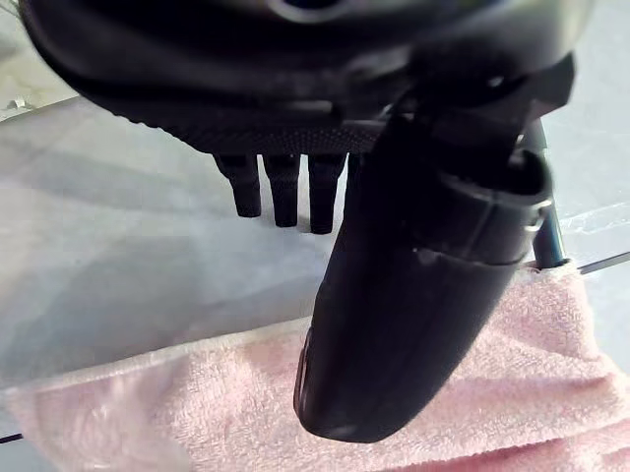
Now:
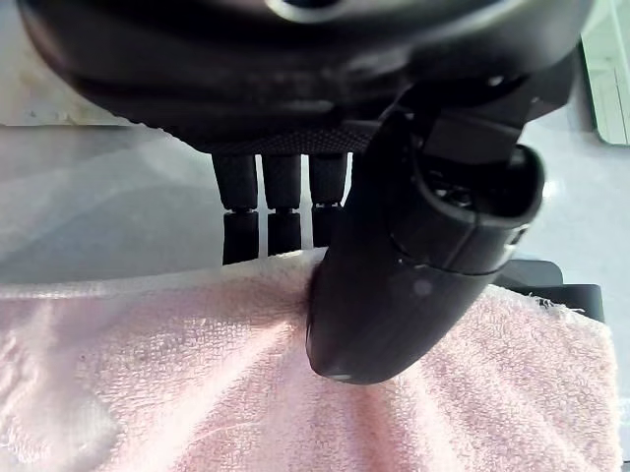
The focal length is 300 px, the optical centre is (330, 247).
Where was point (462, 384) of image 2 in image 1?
hidden
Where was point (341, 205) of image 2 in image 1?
hidden
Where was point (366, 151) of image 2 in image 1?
on the gripper
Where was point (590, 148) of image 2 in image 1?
out of view
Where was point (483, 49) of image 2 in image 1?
on the gripper
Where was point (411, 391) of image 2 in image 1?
hidden
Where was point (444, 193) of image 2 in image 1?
on the gripper
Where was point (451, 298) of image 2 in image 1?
on the gripper
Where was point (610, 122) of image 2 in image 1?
out of view
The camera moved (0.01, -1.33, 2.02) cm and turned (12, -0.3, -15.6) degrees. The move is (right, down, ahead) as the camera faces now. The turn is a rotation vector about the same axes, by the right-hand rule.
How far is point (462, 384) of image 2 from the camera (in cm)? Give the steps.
In image 1: hidden, so can't triangulate
Estimated depth ≈ 11.1 cm
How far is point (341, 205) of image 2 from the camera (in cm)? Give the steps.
In image 1: hidden, so can't triangulate
Estimated depth ≈ 12.4 cm
